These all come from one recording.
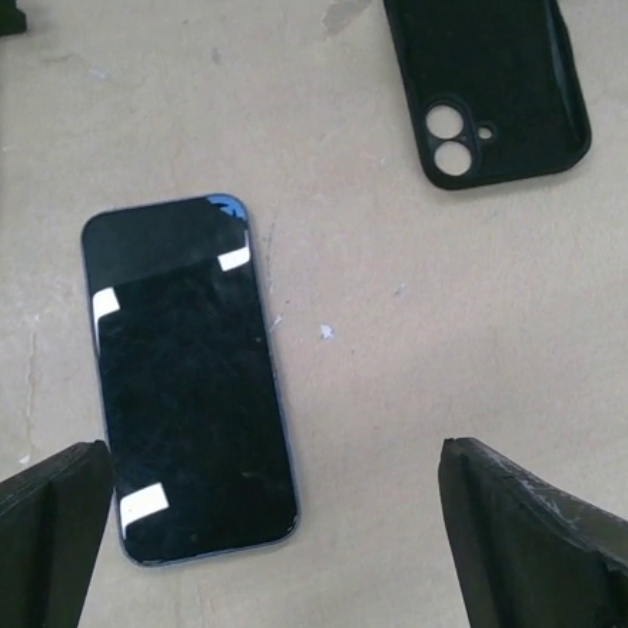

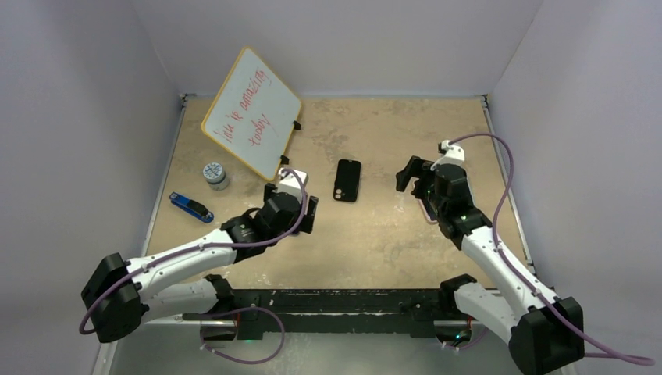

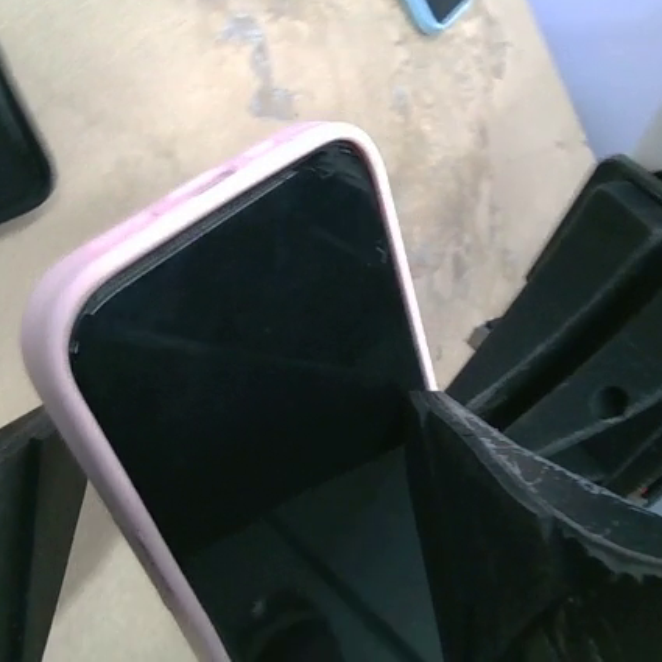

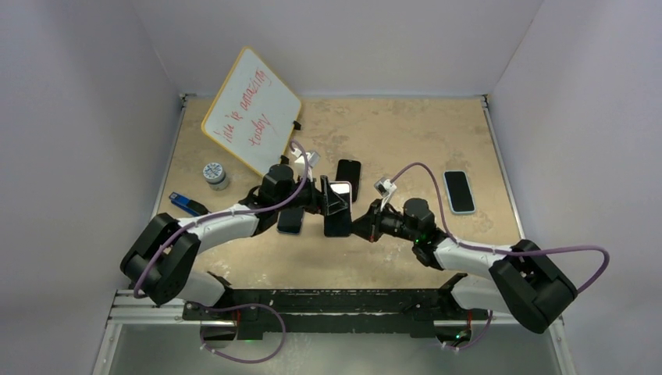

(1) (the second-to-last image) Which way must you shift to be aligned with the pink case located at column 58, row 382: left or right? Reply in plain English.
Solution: Horizontally, the pink case located at column 58, row 382 is offset from the gripper to the left.
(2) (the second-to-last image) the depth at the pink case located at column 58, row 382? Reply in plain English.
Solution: The pink case located at column 58, row 382 sits 9.5 centimeters from the camera.
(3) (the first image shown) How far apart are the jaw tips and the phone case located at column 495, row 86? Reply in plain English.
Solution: The Euclidean distance from the gripper fingertips to the phone case located at column 495, row 86 is 21.4 centimeters.
